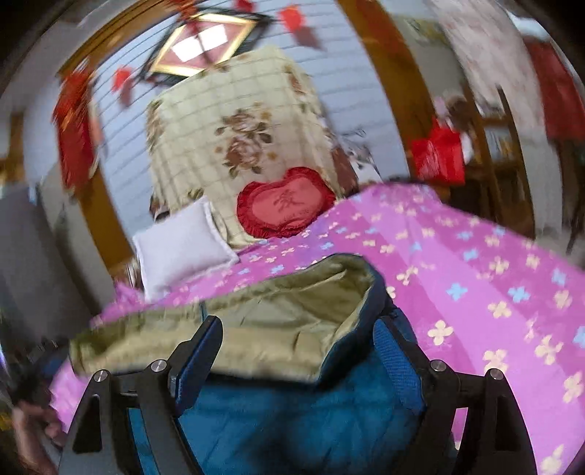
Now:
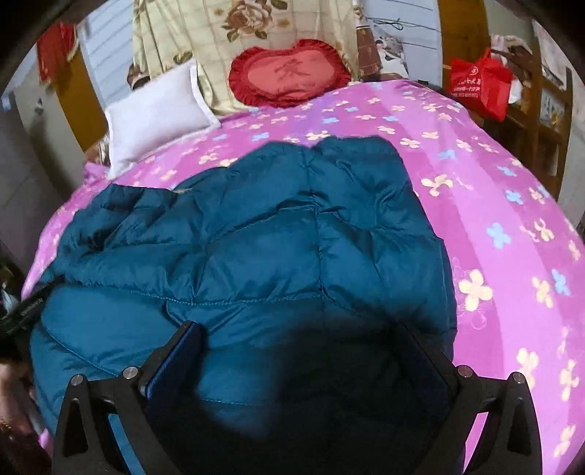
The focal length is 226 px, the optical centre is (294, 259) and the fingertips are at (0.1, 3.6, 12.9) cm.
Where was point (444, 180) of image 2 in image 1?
[412, 270]
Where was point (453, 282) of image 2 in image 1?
[424, 333]
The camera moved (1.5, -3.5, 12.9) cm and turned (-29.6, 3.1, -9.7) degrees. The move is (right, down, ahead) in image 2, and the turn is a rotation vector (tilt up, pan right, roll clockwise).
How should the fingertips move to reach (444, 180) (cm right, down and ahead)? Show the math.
In image 1: (412, 270)
Lens distortion: too large to triangulate
Estimated depth ≈ 24.0 cm
Right of the camera ≈ 20.0 cm
Down from the camera ≈ -10.5 cm
From the fingertips = (right, down, depth) - fingertips = (20.0, -10.5, 24.0) - (0.1, 3.6, 12.9) = (19.9, -14.1, 11.1) cm
Would the fingertips close on that exact spot? no
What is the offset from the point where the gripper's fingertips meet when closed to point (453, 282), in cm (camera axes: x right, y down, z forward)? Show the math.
In image 1: (424, 333)
Lens distortion: too large to triangulate
Estimated depth ≈ 15.8 cm
Right of the camera ≈ 13.7 cm
Down from the camera ≈ 2.0 cm
From the fingertips = (right, down, depth) - fingertips = (13.7, 2.0, 15.8) - (0.1, 3.6, 12.9) = (13.6, -1.6, 2.9) cm
Would the fingertips close on that exact spot? no
